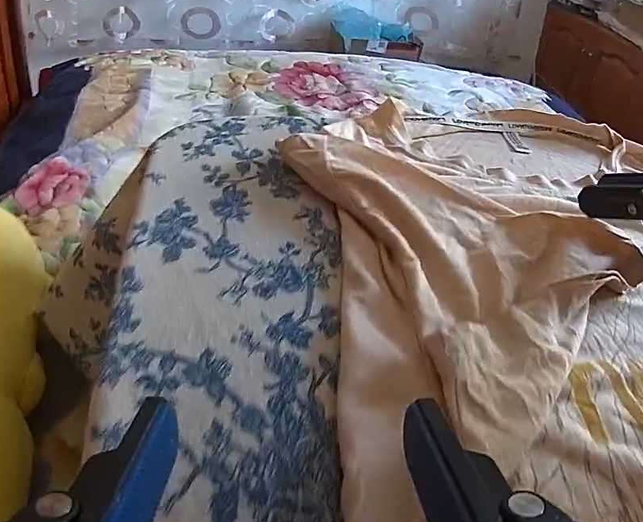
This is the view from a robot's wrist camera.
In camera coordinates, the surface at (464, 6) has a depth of 1.86 m.
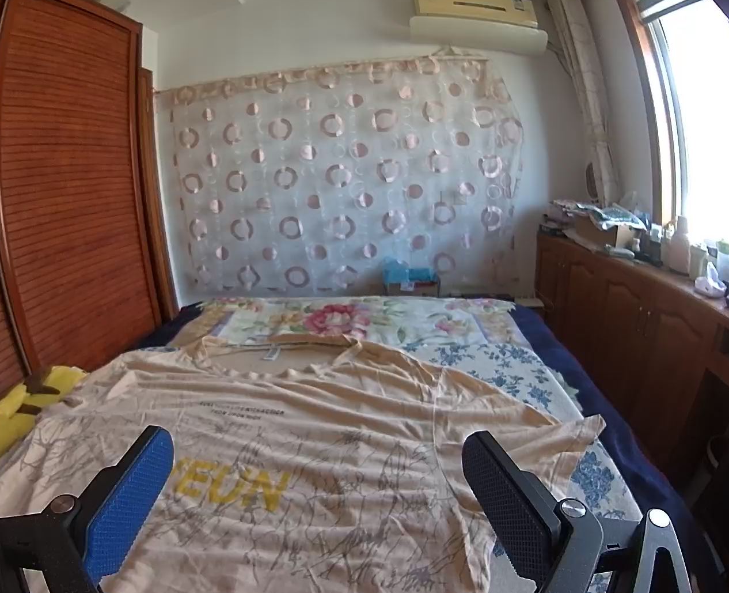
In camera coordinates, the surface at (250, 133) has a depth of 1.96 m.
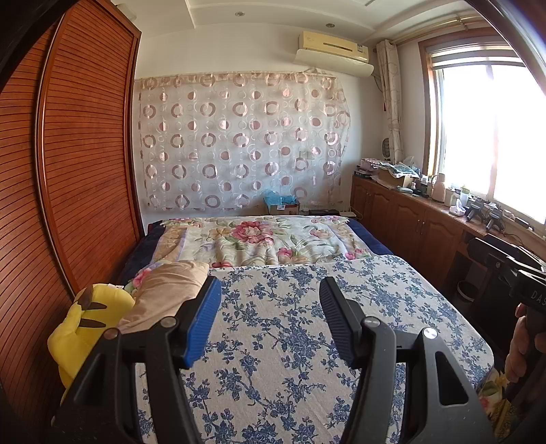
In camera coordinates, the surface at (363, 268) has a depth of 0.51 m.
